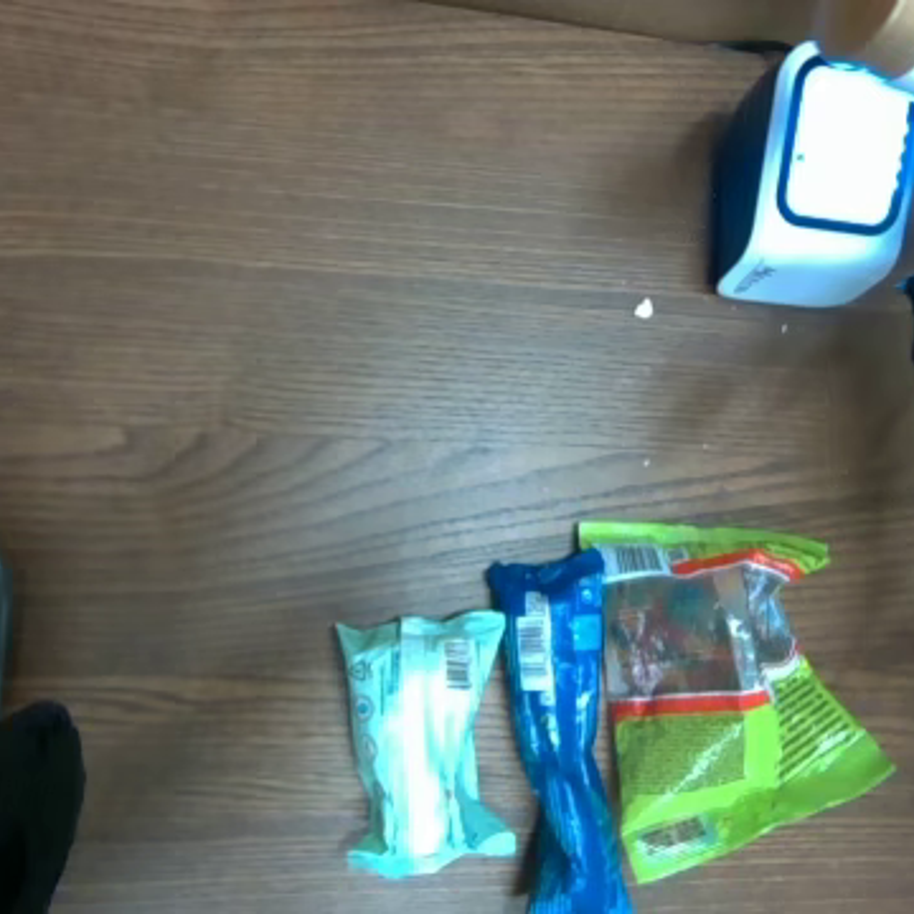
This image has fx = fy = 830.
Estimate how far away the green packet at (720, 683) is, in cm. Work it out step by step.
True span ~ 16.3 cm
Endpoints: (672, 525), (766, 831)
Apparent span = sqrt((766 - 672)**2 + (831 - 525)**2) = 320 px
Distance = focal length * true span / apparent span = 830 * 16.3 / 320 = 42.3 cm
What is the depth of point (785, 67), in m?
0.42
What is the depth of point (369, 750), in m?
0.40
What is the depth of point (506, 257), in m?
0.47
